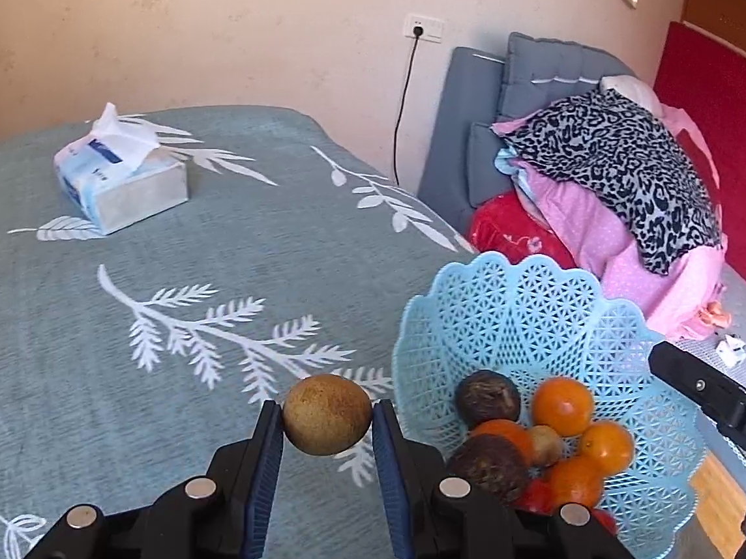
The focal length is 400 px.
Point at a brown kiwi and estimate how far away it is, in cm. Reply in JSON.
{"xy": [326, 412], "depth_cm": 11.3}
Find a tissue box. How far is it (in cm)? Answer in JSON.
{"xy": [120, 178], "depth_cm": 28.4}
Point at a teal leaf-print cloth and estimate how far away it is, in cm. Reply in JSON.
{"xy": [39, 335], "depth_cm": 21.9}
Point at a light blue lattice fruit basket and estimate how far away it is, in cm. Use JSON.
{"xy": [526, 309], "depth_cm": 26.0}
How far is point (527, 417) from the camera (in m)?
0.226
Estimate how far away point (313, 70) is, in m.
1.096
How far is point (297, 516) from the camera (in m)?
0.175
